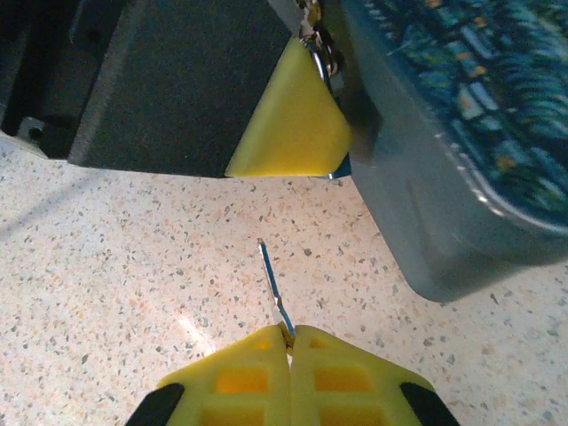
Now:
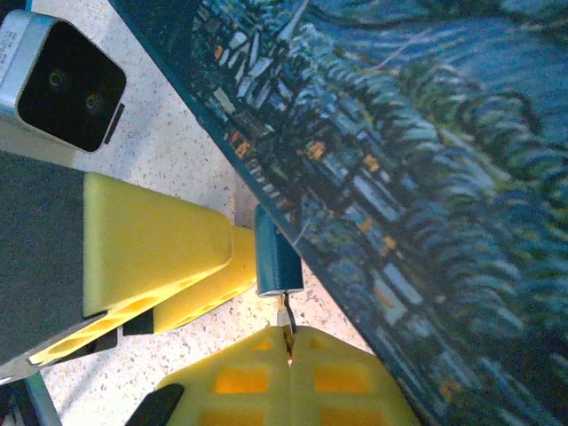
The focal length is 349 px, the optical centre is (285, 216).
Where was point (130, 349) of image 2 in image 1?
[82, 204]
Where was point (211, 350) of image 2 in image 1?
[186, 206]
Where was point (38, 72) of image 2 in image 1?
out of view
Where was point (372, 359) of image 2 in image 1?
on the gripper
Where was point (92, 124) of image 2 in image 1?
out of view
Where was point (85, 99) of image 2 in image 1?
out of view
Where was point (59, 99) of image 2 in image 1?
out of view
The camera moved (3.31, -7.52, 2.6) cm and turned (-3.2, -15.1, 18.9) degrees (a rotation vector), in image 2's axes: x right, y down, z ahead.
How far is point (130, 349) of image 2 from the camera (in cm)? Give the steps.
Match in image 1: (82, 204)
Lens distortion: small
Without the rotation = (82, 204) rotated by (3.2, 15.1, -18.9) degrees = (193, 232)
Shift in y = 232 - 349 = -117 px
Pixels from centre = 232 - 216 = 16 px
Depth = (focal length · move down - pixels from centre · move ahead) / shift = (349 · (-7.52) - 16 · 2.6) / (-117) = (-2624.48 - 41.6) / (-117) = -2666.08 / (-117) = 22.8 cm
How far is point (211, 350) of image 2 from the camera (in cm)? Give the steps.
Match in image 1: (186, 206)
Lens distortion: small
Without the rotation = (186, 206) rotated by (3.2, 15.1, -18.9) degrees = (278, 204)
Shift in y = 204 - 350 = -146 px
Pixels from centre = 204 - 216 = -12 px
Depth = (focal length · move down - pixels from centre · move ahead) / shift = (349 · (-7.52) - (-12) · 2.6) / (-146) = (-2624.48 - (-31.2)) / (-146) = -2593.28 / (-146) = 17.8 cm
